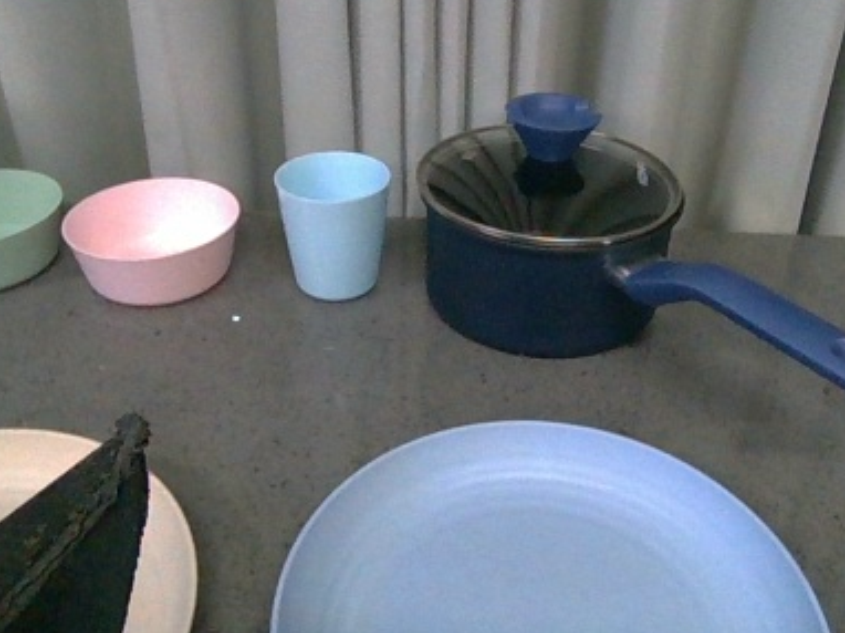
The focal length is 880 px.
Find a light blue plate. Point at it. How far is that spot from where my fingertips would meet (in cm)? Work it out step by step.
Where the fingertips would meet: at (499, 458), depth ≈ 10.0 cm
Light blue plate: at (549, 629), depth ≈ 37.6 cm
Forward = object depth − fingertip depth = 37.6 − 10.0 = 27.6 cm
Right of the fingertips ≈ 4.3 cm
Down from the fingertips ≈ 13.5 cm
Distance = √(forward² + right² + down²) = √(27.6² + 4.3² + 13.5²) = 31.0 cm
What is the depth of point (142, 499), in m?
0.10
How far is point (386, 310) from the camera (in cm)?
60.1
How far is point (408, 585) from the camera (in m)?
0.39
